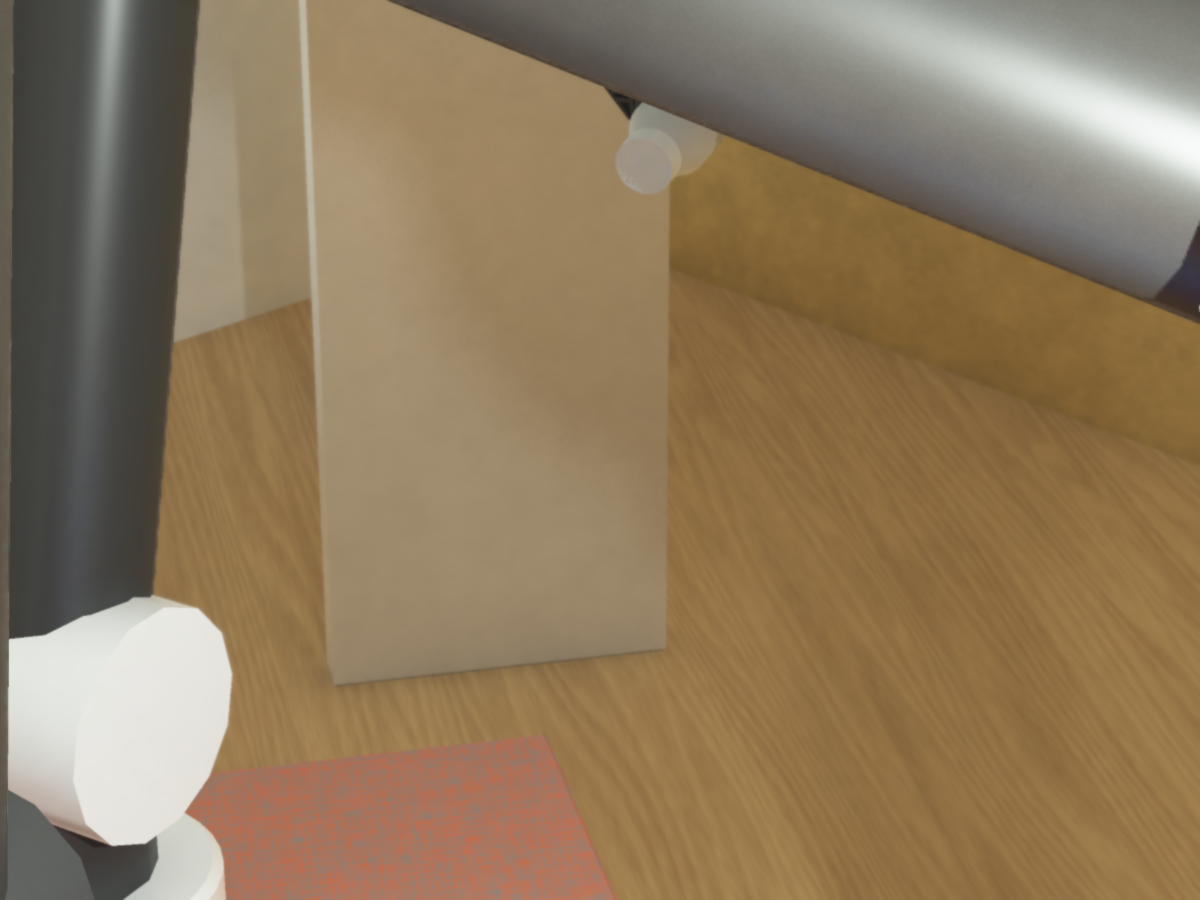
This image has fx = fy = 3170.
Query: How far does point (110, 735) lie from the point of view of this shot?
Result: about 4.0 feet
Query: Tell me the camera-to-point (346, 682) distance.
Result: about 10.0 feet
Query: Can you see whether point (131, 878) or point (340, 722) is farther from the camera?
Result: point (340, 722)
